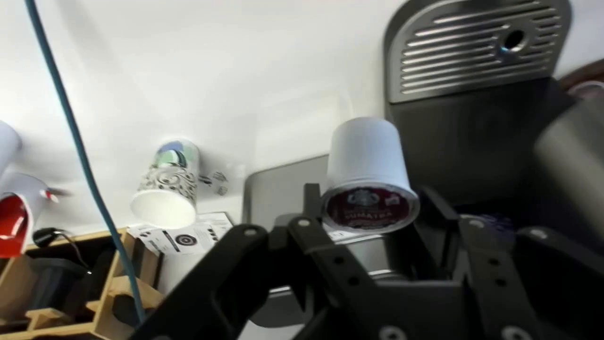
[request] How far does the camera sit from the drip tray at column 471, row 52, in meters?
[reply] The drip tray at column 471, row 52 sits about 0.394 meters away.
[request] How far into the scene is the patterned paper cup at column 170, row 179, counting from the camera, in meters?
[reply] I'd say 0.469 meters.
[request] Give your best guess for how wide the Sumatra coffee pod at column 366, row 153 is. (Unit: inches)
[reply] Around 1.5 inches, I'd say.
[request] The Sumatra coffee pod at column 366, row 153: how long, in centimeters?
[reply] My estimate is 6.2 centimeters.
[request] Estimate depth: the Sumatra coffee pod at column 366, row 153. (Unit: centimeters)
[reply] 16.7 centimeters, roughly.
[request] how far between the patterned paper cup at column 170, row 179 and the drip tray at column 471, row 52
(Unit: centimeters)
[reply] Around 40.7 centimeters.
